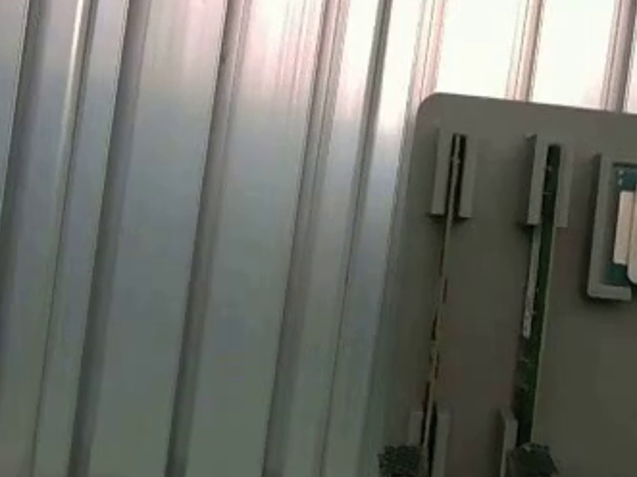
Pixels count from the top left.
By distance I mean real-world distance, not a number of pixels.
The segment joining the point at (458, 37) and the point at (399, 31) has a length of 0.025 m.
In this image, the depth of the point at (301, 224) is roughly 0.316 m.
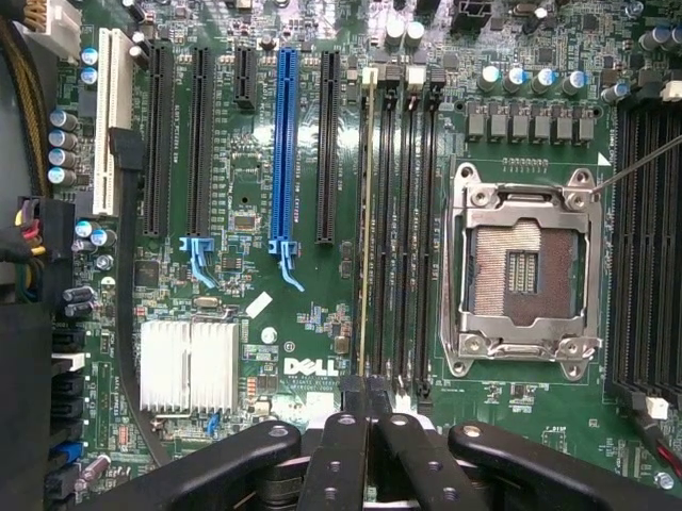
The segment joining the ram @ (367, 213) and the open processor socket @ (524, 270) has a length of 0.082 m.
In this image, the depth of the point at (437, 116) is roughly 0.201 m.
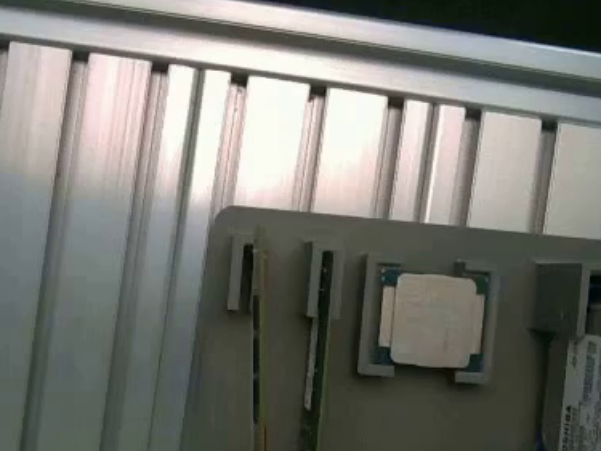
The segment joining the square silver processor @ (431, 321) and the point at (137, 93) has a length of 0.181 m.
In this image, the depth of the square silver processor @ (431, 321) is roughly 0.303 m.
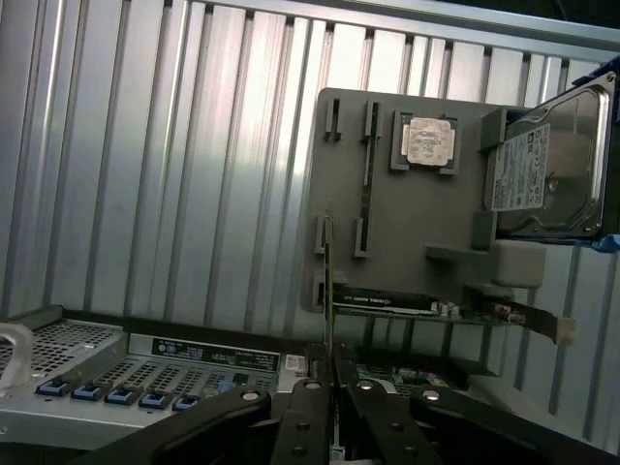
The segment joining the point at (266, 372) and the point at (316, 433) has a length of 0.291 m.
In this image, the depth of the point at (266, 372) is roughly 0.357 m.
